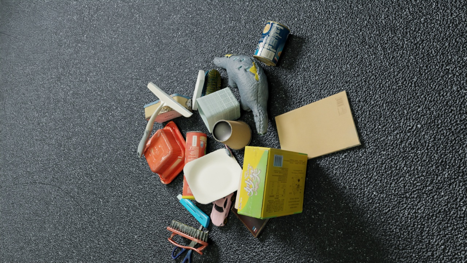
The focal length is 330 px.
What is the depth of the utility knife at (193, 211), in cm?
108.5
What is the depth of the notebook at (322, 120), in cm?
89.6
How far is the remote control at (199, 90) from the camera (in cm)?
111.6
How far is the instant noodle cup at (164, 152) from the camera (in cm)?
117.0
